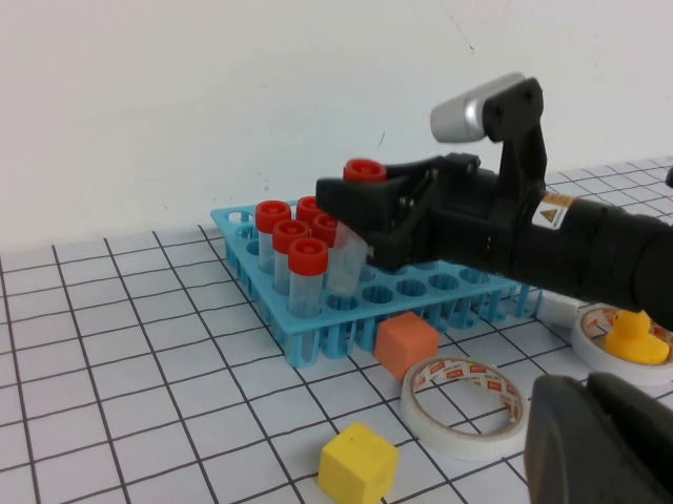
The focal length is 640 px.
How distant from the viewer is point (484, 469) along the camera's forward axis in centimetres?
43.0

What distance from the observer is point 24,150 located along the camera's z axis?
57.5cm

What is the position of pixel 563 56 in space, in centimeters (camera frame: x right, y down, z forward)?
(28.8, -26.1, 82.6)

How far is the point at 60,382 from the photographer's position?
0.465 m

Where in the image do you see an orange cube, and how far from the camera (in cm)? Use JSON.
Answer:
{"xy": [407, 344], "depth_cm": 48.8}

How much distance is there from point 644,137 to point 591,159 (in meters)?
0.107

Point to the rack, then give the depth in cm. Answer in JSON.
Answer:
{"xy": [304, 338], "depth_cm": 48.8}

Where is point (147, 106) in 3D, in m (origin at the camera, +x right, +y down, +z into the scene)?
(-0.179, -0.145, 0.607)

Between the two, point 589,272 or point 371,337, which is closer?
point 589,272

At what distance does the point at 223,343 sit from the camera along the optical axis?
52.0 centimetres

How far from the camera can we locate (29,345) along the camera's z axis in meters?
0.498

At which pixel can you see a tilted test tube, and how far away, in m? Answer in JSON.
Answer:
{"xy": [349, 257], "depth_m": 0.469}

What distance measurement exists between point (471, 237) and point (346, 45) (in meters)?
0.359

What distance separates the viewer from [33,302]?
0.544m

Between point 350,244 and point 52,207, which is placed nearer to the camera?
point 350,244

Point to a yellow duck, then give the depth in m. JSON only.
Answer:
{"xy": [639, 336], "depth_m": 0.530}

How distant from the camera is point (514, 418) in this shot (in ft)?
1.543

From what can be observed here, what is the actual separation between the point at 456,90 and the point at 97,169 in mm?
421

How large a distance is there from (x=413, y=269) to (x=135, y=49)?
31.7 cm

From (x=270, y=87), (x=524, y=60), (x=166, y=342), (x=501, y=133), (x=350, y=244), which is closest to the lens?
(x=501, y=133)

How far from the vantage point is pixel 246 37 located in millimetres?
619
